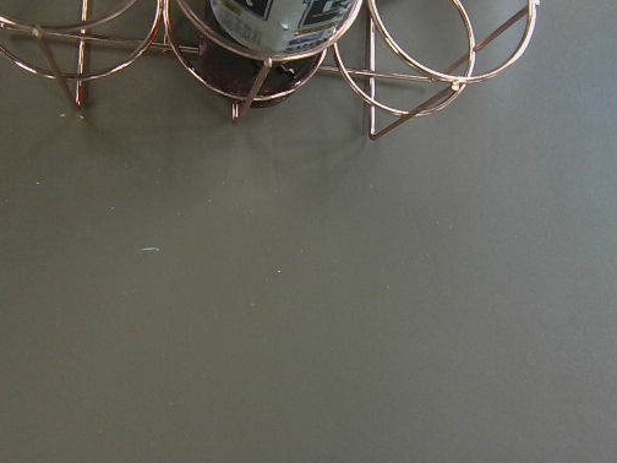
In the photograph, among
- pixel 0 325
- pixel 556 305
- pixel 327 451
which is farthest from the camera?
pixel 556 305

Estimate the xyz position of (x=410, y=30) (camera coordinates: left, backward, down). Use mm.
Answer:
(-70, -390, -139)

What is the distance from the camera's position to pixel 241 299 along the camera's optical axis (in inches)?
13.72

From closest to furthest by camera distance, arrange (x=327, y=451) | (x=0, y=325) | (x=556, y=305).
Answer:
(x=0, y=325)
(x=327, y=451)
(x=556, y=305)

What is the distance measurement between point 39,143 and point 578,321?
1.226 feet

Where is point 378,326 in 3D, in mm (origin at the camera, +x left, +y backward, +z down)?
(-46, -369, 62)

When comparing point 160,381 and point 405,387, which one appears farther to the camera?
point 405,387

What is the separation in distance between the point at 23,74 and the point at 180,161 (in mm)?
99

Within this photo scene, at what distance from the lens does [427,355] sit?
375mm

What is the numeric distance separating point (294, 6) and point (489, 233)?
248 mm

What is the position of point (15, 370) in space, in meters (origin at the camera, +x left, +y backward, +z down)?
(0.160, -0.315, 0.076)

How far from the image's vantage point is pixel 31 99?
1.073 ft

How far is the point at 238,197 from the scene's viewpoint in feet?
1.156

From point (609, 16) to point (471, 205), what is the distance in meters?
0.195

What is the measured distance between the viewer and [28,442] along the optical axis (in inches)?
12.35

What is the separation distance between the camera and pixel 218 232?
0.348 m

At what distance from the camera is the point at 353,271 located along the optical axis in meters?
0.367

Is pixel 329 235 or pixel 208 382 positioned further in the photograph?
pixel 329 235

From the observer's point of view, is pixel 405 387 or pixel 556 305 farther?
pixel 556 305

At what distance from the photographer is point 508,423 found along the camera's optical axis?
0.386 meters

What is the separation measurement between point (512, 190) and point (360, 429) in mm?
195

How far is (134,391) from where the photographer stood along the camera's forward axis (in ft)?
1.080

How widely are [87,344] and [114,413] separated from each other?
4.2cm
